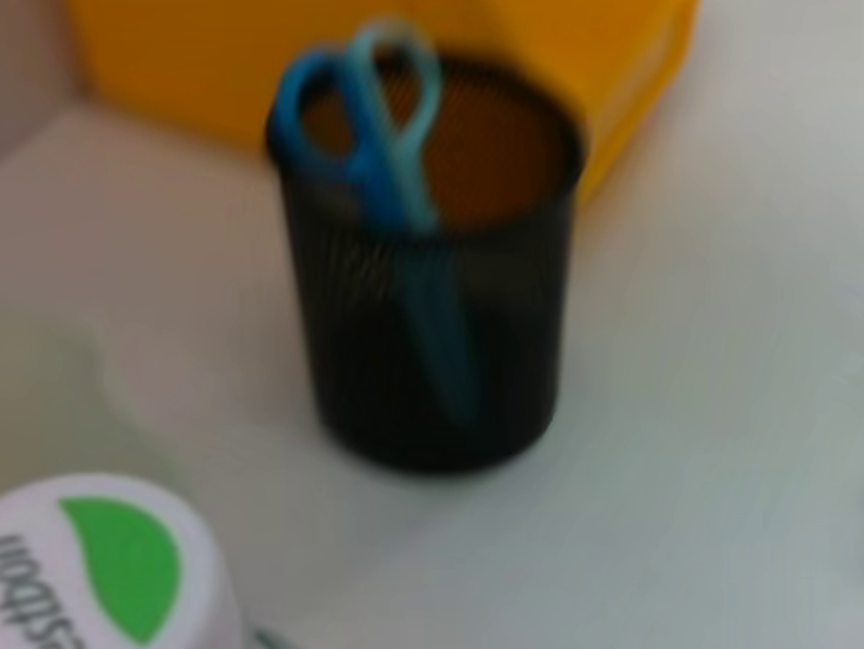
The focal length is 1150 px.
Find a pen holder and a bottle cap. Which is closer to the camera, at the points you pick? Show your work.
Pen holder: pixel (504, 157), depth ≈ 33.9 cm
Bottle cap: pixel (116, 634), depth ≈ 12.0 cm
Comparison: 12.0 < 33.9
Closer to the camera: bottle cap
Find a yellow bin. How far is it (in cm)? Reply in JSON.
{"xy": [191, 27], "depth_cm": 40.6}
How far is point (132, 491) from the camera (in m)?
0.133
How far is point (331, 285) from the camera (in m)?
0.300
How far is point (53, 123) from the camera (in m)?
0.451
